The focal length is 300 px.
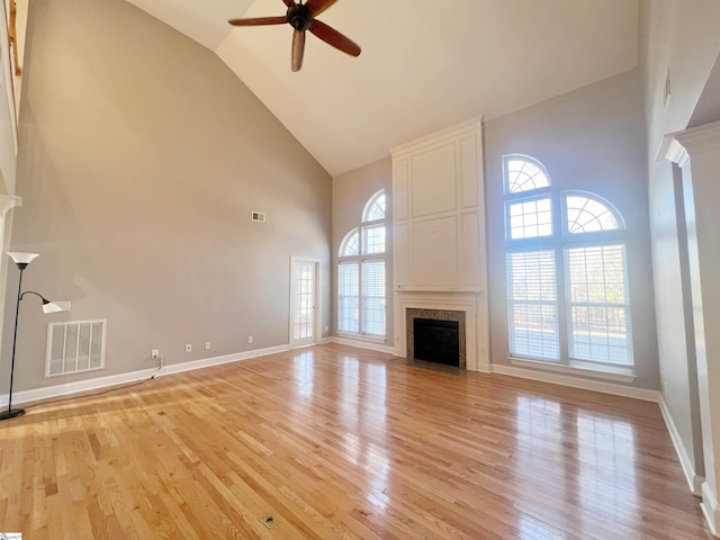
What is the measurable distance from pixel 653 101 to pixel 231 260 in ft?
20.8

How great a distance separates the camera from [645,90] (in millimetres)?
3686

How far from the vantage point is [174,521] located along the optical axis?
6.00ft

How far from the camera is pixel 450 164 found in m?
5.54

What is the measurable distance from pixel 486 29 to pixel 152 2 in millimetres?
5116

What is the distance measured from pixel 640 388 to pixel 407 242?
13.2ft

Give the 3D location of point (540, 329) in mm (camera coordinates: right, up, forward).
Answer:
(2761, -903, 4594)

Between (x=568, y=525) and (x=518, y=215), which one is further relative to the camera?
(x=518, y=215)

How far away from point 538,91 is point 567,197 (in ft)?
5.45

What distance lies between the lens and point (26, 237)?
3.83 metres

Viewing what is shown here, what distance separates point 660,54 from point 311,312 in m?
6.65

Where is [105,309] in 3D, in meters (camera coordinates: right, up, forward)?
(-3.73, -0.58, 4.39)

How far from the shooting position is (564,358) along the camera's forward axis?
4.35 meters

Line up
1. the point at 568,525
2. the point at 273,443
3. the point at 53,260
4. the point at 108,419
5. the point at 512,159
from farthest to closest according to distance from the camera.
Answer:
the point at 512,159 > the point at 53,260 > the point at 108,419 > the point at 273,443 > the point at 568,525

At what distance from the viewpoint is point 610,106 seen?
405 centimetres

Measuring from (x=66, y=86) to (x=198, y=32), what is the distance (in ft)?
7.59

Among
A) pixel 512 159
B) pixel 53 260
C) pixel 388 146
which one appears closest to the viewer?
pixel 53 260

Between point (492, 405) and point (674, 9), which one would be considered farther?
point (492, 405)

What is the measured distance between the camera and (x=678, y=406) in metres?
2.54

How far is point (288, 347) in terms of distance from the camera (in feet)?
21.7

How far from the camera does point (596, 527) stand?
5.85 feet

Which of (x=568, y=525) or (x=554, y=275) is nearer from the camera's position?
(x=568, y=525)

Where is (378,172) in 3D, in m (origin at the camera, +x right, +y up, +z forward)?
(0.42, 2.22, 6.84)
